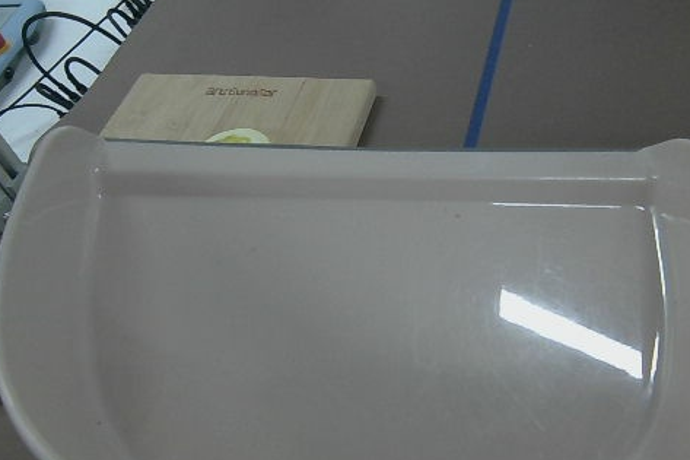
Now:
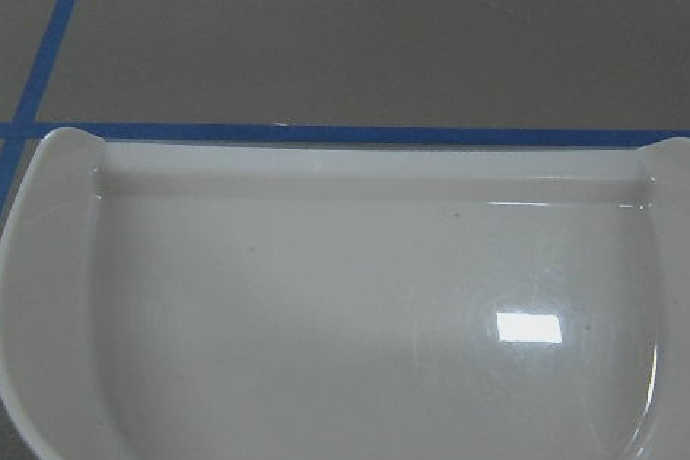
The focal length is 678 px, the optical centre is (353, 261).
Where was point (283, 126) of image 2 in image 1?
hidden
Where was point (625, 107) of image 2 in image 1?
out of view
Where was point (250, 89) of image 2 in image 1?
hidden
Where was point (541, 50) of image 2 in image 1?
out of view
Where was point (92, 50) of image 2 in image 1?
hidden
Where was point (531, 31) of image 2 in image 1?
out of view
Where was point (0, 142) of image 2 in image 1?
hidden
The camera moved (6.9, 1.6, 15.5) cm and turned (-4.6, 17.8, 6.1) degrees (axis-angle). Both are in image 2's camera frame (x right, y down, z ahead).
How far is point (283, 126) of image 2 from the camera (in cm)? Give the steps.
In image 1: hidden, so can't triangulate
Estimated depth ≈ 31.7 cm
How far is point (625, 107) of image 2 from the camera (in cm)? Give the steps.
In image 1: out of view, so can't triangulate
Estimated depth ≈ 32.3 cm
